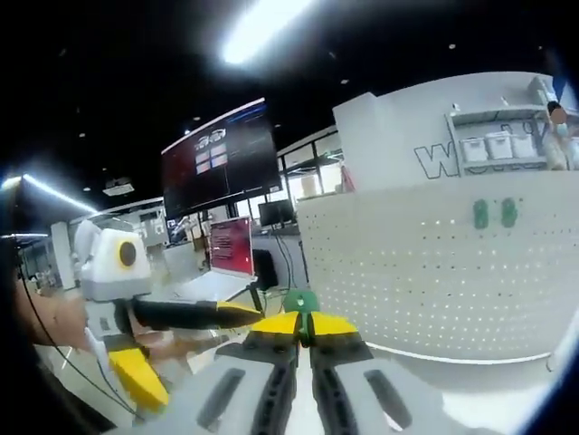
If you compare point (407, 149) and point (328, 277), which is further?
point (407, 149)

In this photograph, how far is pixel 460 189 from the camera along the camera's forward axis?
0.206 metres

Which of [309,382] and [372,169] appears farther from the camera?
[372,169]

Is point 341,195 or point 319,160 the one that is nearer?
point 341,195

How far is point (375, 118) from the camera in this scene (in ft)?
7.625

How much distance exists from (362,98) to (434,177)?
157.2 centimetres

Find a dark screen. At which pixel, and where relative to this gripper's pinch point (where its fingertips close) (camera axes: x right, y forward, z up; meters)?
(219, 156), offset (-0.316, 0.510, 0.303)

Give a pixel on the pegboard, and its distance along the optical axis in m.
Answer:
(434, 272), 0.258 m

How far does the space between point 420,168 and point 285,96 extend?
7.107 ft

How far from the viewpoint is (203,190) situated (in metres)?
0.678

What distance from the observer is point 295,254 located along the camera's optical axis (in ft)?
8.210

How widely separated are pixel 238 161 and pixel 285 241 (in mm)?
1975

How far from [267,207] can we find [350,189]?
1.340 meters

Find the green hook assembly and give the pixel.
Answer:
(300, 302)

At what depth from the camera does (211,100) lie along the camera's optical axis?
77.55 inches

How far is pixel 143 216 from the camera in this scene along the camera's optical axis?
417.9cm

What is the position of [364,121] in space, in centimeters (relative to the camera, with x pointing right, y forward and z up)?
(93.7, 246.0, 149.8)

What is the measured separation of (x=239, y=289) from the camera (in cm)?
63.9

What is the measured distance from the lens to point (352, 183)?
2765mm

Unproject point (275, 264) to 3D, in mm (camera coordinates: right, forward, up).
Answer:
(-370, 2705, -599)
